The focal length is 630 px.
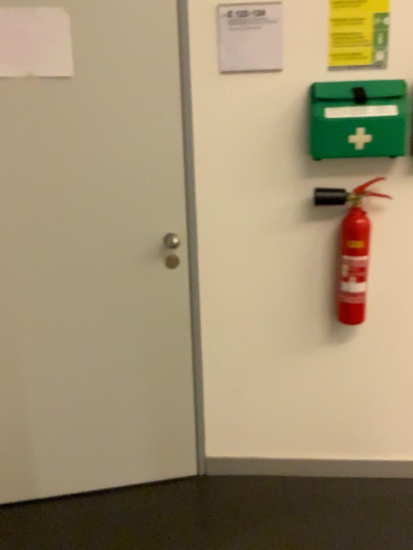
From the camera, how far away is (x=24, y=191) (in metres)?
2.25

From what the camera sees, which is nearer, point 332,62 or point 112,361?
point 332,62

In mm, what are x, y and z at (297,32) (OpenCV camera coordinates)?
(310, -823, 2127)

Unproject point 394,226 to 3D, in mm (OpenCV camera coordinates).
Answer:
(681, -176, 2277)

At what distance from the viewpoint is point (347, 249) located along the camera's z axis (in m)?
2.20

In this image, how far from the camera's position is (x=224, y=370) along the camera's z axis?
2530 mm

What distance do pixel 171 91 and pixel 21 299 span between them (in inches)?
36.8

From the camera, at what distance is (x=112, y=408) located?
8.32ft

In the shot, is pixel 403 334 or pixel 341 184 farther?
pixel 403 334

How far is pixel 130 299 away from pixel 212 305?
32 centimetres

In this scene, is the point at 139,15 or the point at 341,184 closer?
the point at 139,15

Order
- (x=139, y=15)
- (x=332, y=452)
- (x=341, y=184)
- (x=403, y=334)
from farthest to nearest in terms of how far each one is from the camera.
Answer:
(x=332, y=452) > (x=403, y=334) > (x=341, y=184) > (x=139, y=15)

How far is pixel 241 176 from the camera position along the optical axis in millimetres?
2280

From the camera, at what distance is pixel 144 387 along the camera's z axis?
2.52 meters

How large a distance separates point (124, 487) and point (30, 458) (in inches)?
15.5

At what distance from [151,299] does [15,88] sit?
35.1 inches

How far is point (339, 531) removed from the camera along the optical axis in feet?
7.43

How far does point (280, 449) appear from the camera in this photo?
2.61 meters

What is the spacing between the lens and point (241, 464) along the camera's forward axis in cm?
262

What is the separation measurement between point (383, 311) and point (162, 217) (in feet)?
2.95

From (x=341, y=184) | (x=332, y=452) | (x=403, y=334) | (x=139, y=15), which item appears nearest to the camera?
(x=139, y=15)

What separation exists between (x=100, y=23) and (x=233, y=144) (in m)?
0.60

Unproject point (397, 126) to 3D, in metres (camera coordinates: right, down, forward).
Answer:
(0.64, -0.50, 2.10)
